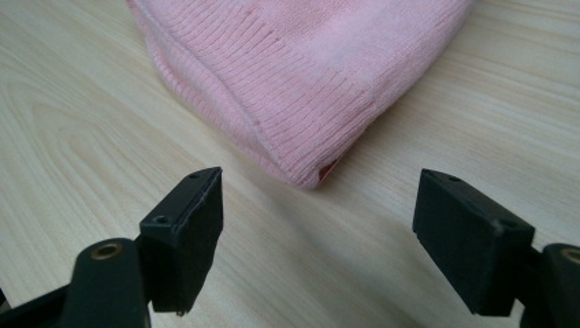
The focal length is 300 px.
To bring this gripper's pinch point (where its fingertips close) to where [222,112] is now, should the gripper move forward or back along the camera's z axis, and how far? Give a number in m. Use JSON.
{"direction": "forward", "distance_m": 0.022}

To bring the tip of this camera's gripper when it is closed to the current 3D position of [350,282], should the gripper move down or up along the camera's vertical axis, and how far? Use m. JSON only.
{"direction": "down", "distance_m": 0.038}

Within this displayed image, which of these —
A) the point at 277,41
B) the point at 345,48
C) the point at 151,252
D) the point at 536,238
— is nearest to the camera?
the point at 151,252

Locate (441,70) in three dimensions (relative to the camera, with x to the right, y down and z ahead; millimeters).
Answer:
(75, -46, 146)

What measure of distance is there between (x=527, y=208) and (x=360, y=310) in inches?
2.88

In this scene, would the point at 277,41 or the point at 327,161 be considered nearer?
the point at 327,161

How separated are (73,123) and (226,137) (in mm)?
108

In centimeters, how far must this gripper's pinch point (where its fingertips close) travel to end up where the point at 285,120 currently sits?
2.7

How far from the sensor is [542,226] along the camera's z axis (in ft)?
0.351

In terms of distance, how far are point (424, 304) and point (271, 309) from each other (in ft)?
0.184

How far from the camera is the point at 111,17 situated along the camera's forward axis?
0.228m

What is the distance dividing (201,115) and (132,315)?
130mm

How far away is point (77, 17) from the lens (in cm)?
24.0

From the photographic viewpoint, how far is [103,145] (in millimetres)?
171

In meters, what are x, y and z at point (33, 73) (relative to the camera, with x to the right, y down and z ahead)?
(-0.189, -0.067, 0.218)

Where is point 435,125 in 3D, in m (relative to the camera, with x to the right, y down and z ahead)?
(0.066, -0.018, 0.134)

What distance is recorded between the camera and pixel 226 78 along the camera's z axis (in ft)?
0.478

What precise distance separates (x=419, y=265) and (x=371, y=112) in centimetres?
6.0

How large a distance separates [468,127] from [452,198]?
7.1 cm

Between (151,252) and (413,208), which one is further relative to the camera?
(413,208)

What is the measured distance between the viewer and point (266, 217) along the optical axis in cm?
13.0

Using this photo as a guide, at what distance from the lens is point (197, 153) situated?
0.504ft

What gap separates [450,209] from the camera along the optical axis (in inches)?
3.00

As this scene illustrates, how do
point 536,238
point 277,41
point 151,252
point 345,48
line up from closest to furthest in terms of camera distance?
point 151,252, point 536,238, point 345,48, point 277,41

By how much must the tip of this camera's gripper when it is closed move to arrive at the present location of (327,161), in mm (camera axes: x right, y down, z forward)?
(6, -7, 3)

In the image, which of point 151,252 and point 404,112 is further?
point 404,112

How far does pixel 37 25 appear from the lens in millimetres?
248
